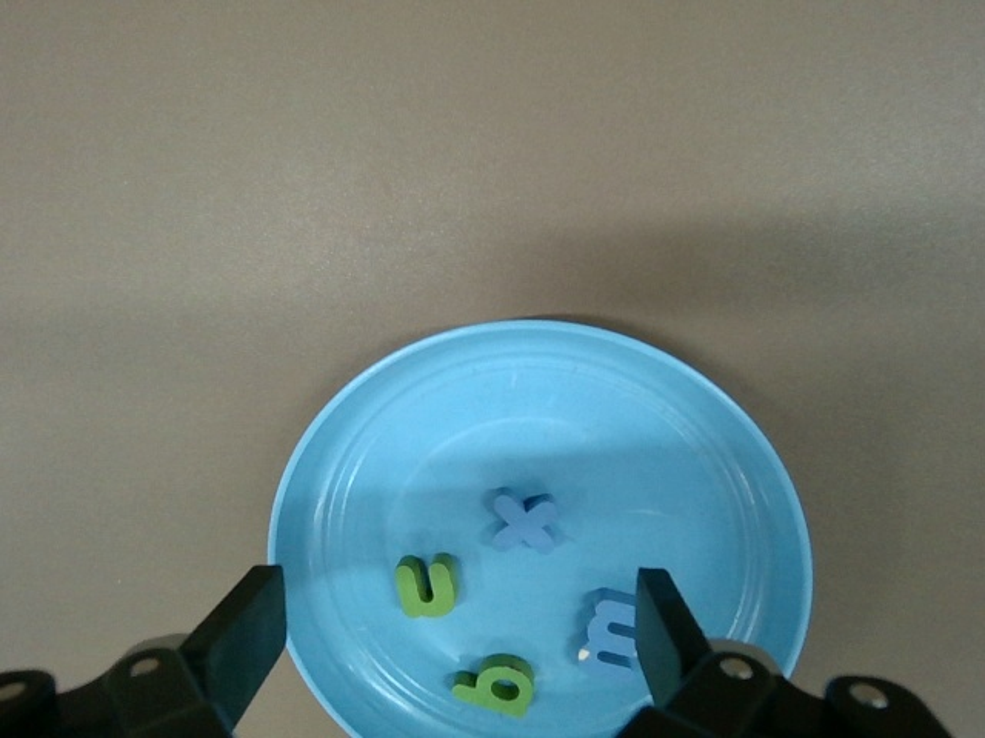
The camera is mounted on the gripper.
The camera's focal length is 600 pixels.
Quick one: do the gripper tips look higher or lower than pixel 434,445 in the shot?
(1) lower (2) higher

1

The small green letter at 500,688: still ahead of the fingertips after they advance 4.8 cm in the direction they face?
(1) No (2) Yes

2

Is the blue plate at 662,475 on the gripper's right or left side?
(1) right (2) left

1

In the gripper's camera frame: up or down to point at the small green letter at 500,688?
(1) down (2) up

1

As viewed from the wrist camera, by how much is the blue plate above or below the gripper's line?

Up: 1.8 cm

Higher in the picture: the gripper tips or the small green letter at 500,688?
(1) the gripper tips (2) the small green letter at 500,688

1

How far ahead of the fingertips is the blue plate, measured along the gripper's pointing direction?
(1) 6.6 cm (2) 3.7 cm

1

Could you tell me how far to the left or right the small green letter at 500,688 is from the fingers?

Right: 1.2 cm

